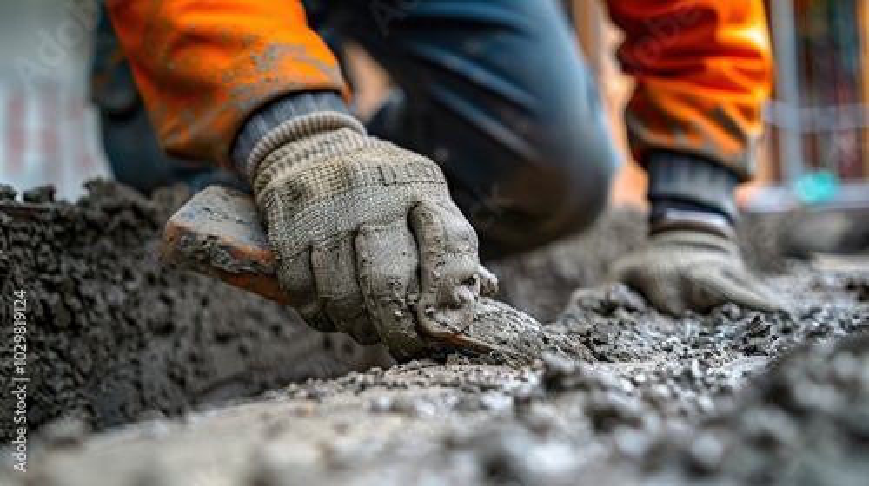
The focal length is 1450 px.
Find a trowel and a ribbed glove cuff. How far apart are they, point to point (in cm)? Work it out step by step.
Trowel: at (252, 269), depth ≈ 94.6 cm
Ribbed glove cuff: at (303, 144), depth ≈ 97.7 cm
Offset in the image plane ≈ 8.9 cm
Depth offset = 97.7 - 94.6 = 3.1 cm
Distance = √(offset in the image plane² + depth offset²) = √(8.9² + 3.1²) = 9.4 cm
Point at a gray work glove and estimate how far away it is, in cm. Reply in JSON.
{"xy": [365, 235], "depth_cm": 91.1}
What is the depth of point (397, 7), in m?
1.427
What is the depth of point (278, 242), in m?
0.932
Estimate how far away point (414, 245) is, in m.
0.921
